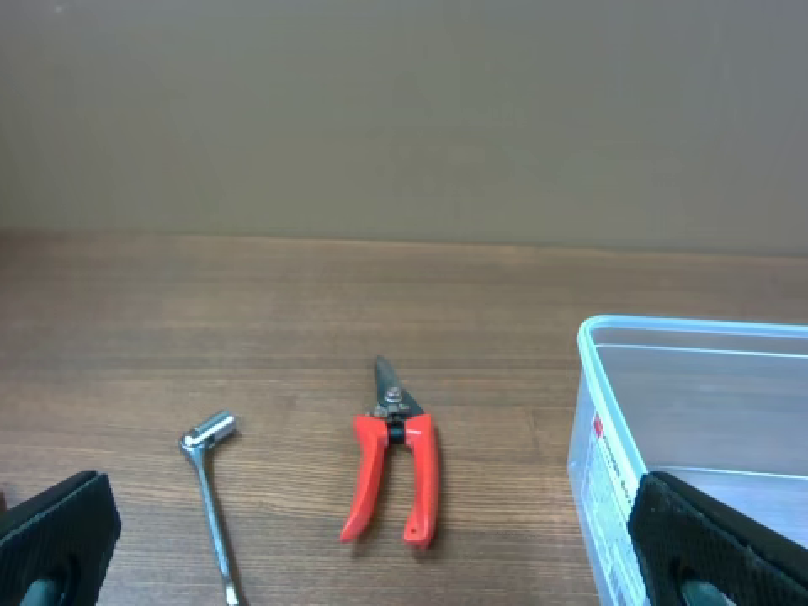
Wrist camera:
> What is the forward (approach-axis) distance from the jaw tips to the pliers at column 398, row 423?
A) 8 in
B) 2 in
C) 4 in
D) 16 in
A
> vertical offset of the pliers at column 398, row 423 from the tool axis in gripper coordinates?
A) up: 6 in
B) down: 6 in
B
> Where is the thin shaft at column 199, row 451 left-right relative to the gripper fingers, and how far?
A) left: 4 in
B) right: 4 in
A
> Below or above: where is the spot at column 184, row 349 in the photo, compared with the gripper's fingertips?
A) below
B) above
B
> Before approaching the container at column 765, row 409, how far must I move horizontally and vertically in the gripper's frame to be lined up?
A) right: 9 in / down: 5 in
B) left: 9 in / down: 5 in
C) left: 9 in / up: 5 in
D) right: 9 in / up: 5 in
A
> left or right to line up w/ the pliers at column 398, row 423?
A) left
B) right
B
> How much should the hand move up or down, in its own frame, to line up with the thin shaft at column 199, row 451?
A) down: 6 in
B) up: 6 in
A
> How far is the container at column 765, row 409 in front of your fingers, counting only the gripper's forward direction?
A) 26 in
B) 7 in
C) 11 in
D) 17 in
B
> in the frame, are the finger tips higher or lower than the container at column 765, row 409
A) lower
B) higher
A
